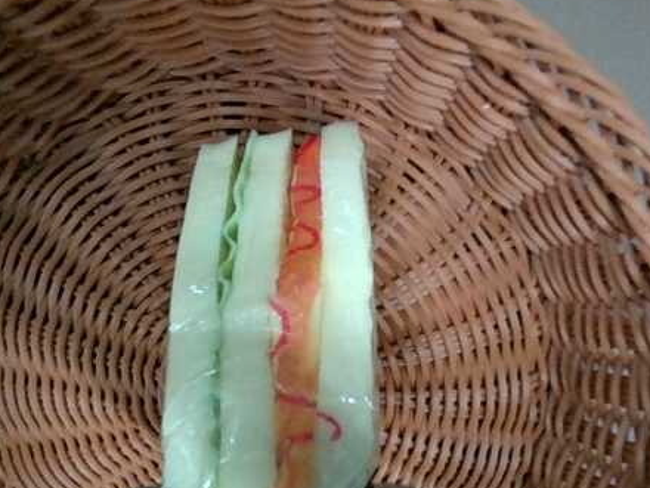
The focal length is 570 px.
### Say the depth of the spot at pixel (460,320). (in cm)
Roughly 19.4cm from the viewpoint.

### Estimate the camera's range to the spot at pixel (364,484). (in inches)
Close to 4.6in.

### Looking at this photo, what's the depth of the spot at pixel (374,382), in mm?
It's 127mm away.

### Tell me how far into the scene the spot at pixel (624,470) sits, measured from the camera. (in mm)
Looks like 175mm.

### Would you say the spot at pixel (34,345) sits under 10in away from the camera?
yes

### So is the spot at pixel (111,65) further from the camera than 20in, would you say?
no

